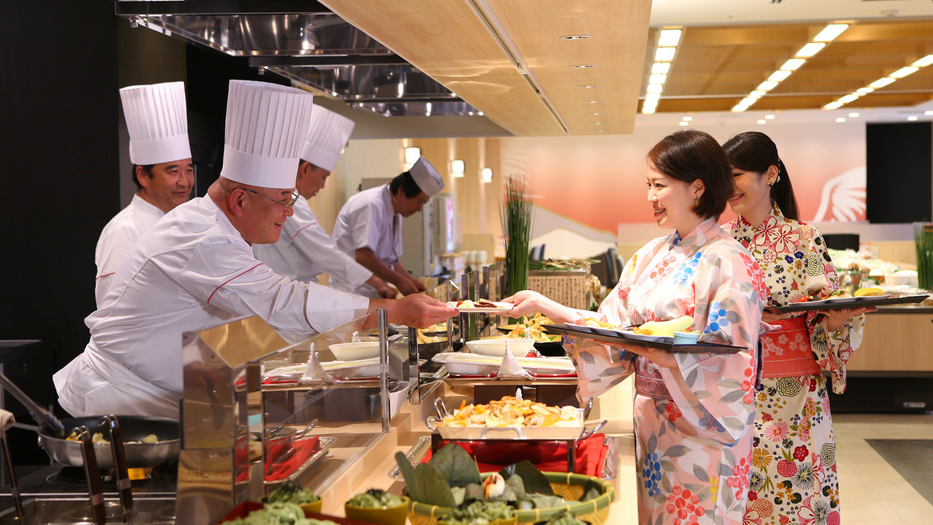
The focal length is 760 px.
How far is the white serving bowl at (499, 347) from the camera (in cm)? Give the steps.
Endpoints: (466, 346), (533, 347)
Real span ≈ 22.2 cm
Span in the image = √((533 - 466)² + (347 - 346)²) = 67 px
Distance = focal length × real span / span in the image = 760 × 22.2 / 67 = 251.8 cm
